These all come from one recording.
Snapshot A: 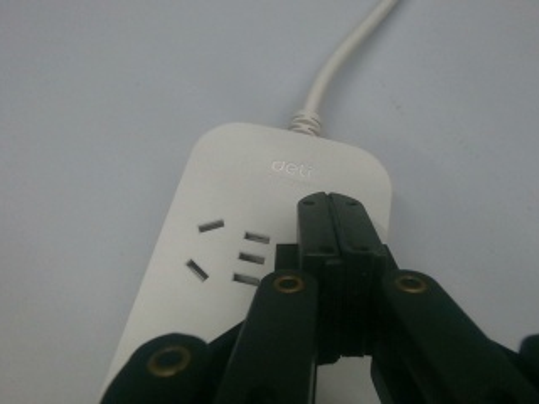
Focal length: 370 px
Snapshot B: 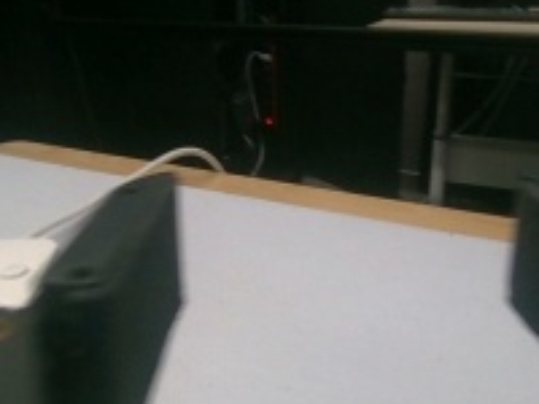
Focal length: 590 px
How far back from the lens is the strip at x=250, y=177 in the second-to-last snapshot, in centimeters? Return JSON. {"estimate_cm": 12.2}
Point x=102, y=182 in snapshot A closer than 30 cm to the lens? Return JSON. {"estimate": true}
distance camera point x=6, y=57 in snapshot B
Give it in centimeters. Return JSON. {"estimate_cm": 143.8}
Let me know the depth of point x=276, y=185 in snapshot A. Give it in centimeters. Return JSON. {"estimate_cm": 12.1}
